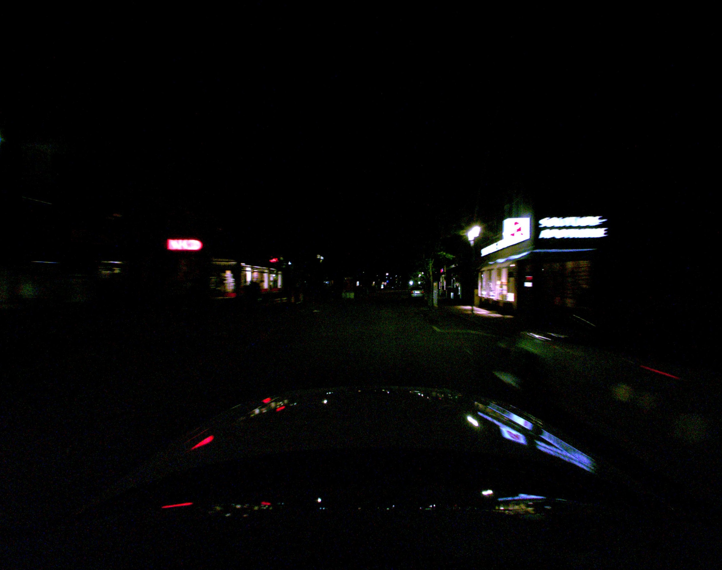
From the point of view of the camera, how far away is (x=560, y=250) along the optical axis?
36.5ft

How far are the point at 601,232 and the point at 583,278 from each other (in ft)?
12.9

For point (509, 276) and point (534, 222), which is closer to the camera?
point (534, 222)

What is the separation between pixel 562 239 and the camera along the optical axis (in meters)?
11.2

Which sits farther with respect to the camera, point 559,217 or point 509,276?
point 509,276

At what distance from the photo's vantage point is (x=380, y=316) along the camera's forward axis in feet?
43.6

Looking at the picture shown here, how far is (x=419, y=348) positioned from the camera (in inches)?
263

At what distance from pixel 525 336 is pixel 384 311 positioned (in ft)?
40.9

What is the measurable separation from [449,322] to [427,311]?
14.6 ft

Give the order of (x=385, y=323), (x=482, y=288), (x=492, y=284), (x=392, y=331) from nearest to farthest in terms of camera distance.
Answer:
(x=392, y=331), (x=385, y=323), (x=492, y=284), (x=482, y=288)

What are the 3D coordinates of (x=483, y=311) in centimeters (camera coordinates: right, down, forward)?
(695, 161, 1598)

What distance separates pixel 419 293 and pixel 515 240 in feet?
54.7

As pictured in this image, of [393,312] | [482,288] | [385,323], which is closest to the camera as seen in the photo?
[385,323]

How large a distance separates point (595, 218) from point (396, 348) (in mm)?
10393

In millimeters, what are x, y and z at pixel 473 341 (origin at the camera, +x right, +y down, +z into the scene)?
(2967, 1570, 7458)

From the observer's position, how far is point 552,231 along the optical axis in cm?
1118

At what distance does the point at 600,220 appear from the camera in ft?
35.9

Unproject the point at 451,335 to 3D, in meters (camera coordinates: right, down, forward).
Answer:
(2.64, 1.58, 8.33)

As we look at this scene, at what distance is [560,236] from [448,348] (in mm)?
8241

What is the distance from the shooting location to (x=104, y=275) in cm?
1703

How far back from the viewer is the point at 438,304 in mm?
21684

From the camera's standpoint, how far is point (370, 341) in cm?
743

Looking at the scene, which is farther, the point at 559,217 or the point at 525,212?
the point at 525,212
